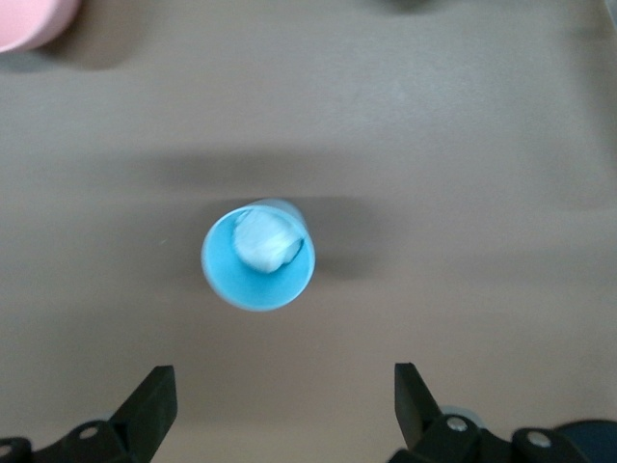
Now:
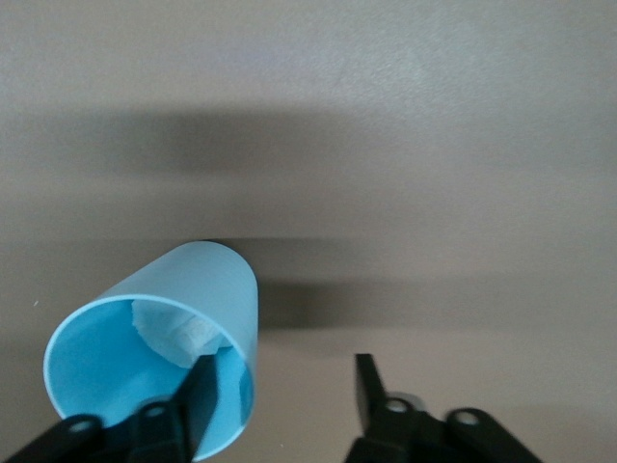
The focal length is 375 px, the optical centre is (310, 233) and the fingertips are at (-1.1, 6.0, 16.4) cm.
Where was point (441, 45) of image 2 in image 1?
[414, 78]
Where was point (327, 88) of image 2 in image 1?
[347, 104]
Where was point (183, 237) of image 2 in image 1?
[260, 196]
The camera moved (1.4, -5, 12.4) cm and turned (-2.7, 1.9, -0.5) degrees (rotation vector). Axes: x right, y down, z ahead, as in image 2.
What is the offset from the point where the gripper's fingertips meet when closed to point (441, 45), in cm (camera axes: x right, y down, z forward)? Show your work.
In image 1: (414, 78)
Lens distortion: small
Corrected for the turn = (414, 78) rotated by (2.7, -1.9, 0.5) degrees = (404, 59)
Shift in x = 404 − 441 = -37 px
Pixels from centre = 404 − 310 = 94 px
Depth = (focal length × move right − pixels from centre × move ahead) ÷ shift = (375 × 1.4 − 94 × 12.4) ÷ (-37) = (525 − 1165.6) ÷ (-37) = -640.6 ÷ (-37) = 17.3 cm
Right of the camera = (x − centre x) × depth ÷ focal length = (441 − 310) × 17.3 ÷ 375 = 6.0 cm
Down from the camera = (y − centre y) × depth ÷ focal length = (45 − 233) × 17.3 ÷ 375 = -8.7 cm
Offset = (right, down, depth) − fingertips = (6.0, -8.7, 17.3) − (-1.1, 6.0, 16.4) = (7.1, -14.7, 0.9) cm
Between the fingers? no
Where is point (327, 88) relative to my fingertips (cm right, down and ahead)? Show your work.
In image 1: (347, 104)
Lens distortion: small
Corrected for the turn = (347, 104) rotated by (2.7, -1.9, 0.5) degrees = (336, 85)
Shift in x = 336 − 327 = 9 px, too small to triangulate
Estimated depth ≈ 18.1 cm
Right of the camera = (x − centre x) × depth ÷ focal length = (327 − 310) × 18.1 ÷ 375 = 0.8 cm
Down from the camera = (y − centre y) × depth ÷ focal length = (88 − 233) × 18.1 ÷ 375 = -7.0 cm
Offset = (right, down, depth) − fingertips = (0.8, -7.0, 18.1) − (-1.1, 6.0, 16.4) = (1.9, -13.0, 1.7) cm
Between the fingers? no
